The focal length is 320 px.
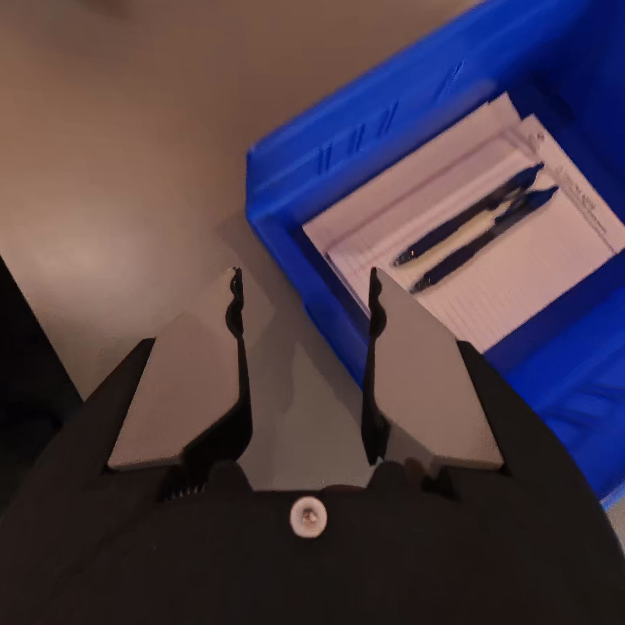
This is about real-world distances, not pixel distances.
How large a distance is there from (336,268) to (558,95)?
239mm

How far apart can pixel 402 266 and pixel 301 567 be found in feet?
0.724

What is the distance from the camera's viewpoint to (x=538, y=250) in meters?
0.247

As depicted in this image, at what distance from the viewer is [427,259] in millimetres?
244

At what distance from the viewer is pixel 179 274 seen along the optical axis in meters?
0.235

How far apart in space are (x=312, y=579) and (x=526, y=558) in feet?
0.102

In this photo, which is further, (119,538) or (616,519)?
(616,519)

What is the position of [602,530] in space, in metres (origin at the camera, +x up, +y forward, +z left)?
(-0.036, 0.054, -0.048)

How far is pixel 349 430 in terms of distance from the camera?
0.765 ft

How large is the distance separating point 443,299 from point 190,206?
8.18 inches

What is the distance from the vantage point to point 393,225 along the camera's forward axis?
9.57 inches

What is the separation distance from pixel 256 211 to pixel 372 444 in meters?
0.150

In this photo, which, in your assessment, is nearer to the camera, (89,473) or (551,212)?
(89,473)

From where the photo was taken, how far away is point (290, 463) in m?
0.229

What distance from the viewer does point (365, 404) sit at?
3.00 inches

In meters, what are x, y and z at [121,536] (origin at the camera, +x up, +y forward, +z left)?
(-0.033, 0.048, 0.029)

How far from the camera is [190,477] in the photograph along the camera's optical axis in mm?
66

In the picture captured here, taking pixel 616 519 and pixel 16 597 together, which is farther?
pixel 616 519

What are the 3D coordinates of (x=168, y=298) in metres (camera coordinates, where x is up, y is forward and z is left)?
(0.011, 0.233, 0.107)

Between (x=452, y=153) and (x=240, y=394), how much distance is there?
10.30 inches

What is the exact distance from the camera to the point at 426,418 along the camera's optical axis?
7.1 centimetres
